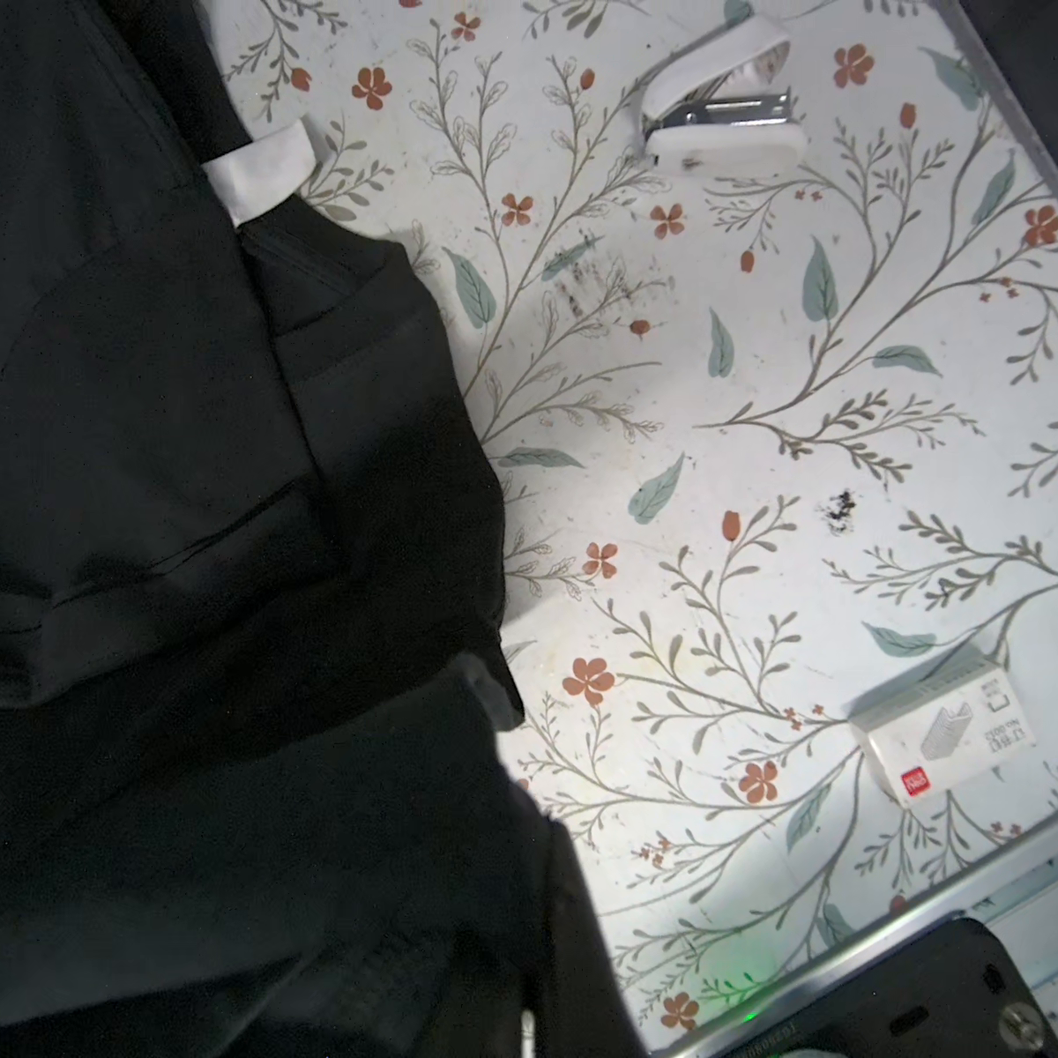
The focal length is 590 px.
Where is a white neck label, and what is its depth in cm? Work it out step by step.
Position in the image: (261, 174)
Opposite edges: (217, 197), (313, 149)
Size in the image = √((313 - 217)² + (197 - 149)²) = 107 px
Actual size ≈ 4.3 cm
Depth = focal length × actual size / size in the image = 590 × 4.3 / 107 = 23.7 cm
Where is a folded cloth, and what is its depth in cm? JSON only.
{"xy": [85, 548], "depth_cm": 24.1}
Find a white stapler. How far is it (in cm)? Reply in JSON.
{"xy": [724, 130], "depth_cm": 21.7}
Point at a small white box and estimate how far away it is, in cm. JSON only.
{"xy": [944, 733], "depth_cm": 22.1}
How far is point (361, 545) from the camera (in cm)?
24.2
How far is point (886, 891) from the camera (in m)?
0.24
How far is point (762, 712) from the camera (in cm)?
24.0
